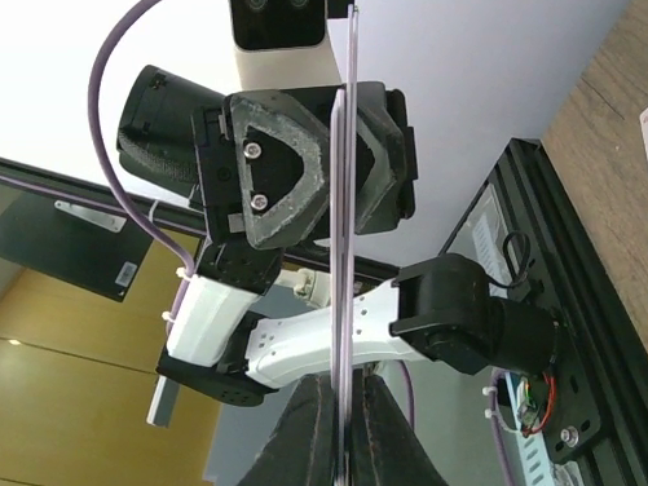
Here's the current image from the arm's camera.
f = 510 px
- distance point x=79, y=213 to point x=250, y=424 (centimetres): 283.4
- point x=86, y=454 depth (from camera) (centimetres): 317.4
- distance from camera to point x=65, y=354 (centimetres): 349.8
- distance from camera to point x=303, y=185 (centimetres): 17.4
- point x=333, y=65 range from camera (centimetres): 23.1
